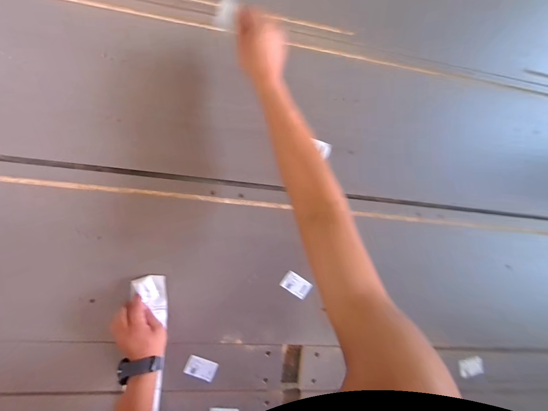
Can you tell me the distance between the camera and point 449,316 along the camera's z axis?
1.053 m

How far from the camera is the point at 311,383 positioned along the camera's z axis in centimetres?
58.4

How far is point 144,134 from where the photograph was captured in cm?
56.3

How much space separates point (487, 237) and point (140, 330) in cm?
97.8

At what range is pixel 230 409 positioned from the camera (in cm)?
56.1

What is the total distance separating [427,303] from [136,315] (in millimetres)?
1138

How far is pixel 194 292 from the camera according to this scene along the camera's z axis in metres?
0.616

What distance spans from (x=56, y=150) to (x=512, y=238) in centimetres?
116.9

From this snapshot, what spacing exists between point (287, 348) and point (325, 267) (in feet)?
1.128

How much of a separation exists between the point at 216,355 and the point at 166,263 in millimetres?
239

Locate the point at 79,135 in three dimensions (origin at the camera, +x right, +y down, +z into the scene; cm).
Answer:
(-39.3, -14.1, 51.8)

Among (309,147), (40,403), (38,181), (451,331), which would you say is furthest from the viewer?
(451,331)

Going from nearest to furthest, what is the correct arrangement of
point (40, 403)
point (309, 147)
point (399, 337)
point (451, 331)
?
1. point (399, 337)
2. point (309, 147)
3. point (40, 403)
4. point (451, 331)

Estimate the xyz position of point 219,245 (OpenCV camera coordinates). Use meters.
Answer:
(-0.138, 0.103, 0.654)

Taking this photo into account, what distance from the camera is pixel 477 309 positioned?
960 mm

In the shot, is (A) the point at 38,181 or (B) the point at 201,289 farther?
(B) the point at 201,289

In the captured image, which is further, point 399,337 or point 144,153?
point 144,153

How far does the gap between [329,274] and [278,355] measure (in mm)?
350

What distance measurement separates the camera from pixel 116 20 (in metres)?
0.485

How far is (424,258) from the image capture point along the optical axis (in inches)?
41.65

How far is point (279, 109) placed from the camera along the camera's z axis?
0.422 metres

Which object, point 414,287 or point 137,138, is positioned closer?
point 137,138

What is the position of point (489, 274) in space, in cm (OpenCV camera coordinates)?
(73.1, 23.4, 87.0)
